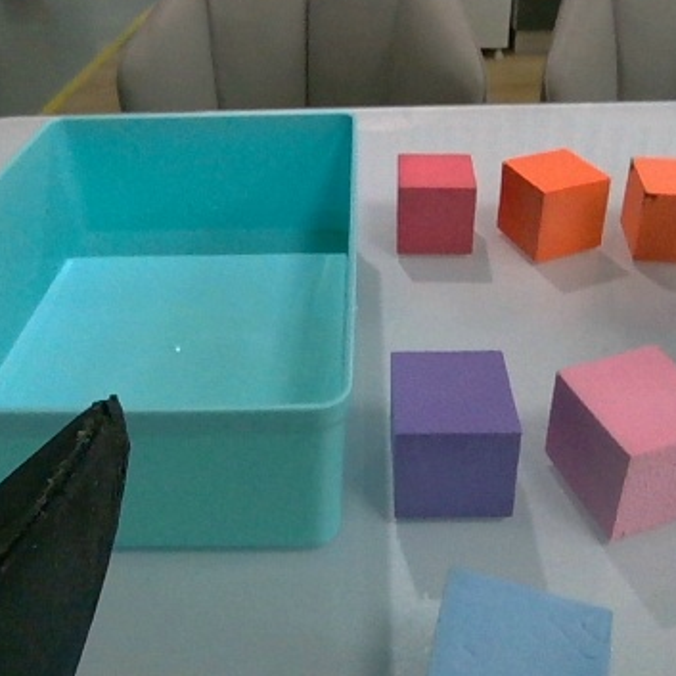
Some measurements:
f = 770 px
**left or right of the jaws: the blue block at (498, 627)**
Confirmed: right.

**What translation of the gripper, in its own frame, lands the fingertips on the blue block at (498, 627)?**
It's 1.7 inches to the right, 7.3 inches down and 3.3 inches forward in the gripper's frame.

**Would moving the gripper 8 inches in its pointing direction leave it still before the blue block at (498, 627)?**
no

